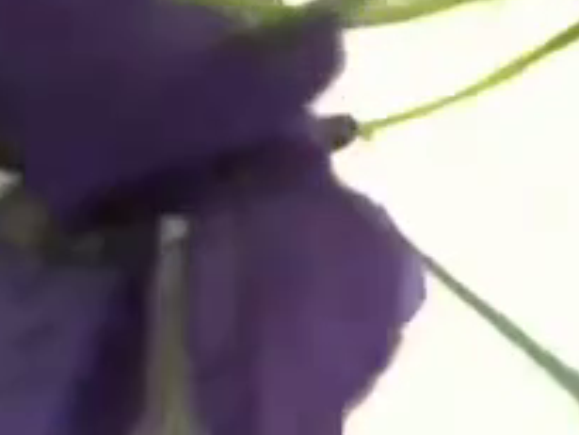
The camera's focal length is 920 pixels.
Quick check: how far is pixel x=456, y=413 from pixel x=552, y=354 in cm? 3.7 cm.
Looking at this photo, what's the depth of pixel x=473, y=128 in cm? 34.0 cm.
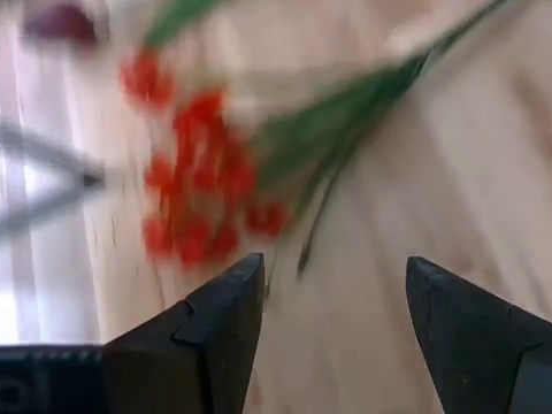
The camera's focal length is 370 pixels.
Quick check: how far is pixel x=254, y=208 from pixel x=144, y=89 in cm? 11.0 cm.
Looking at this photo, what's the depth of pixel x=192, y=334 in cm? 6.3 cm.
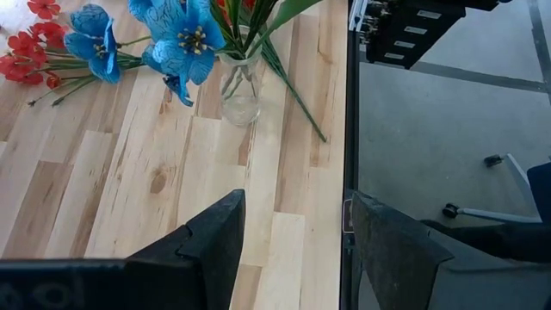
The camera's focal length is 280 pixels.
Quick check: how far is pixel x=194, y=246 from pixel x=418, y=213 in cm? 142.1 cm.
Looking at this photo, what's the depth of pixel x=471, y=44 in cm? 165.5 cm.
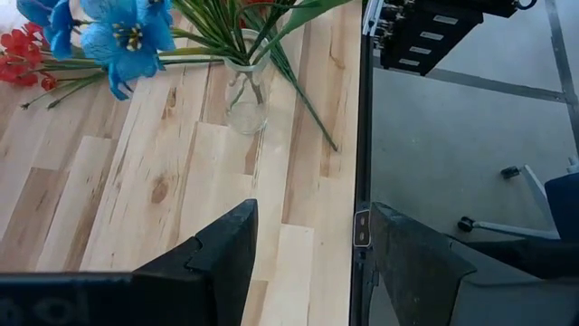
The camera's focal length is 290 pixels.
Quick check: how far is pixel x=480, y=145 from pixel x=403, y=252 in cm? 167.0 cm.
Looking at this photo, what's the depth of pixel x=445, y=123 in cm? 147.5 cm.
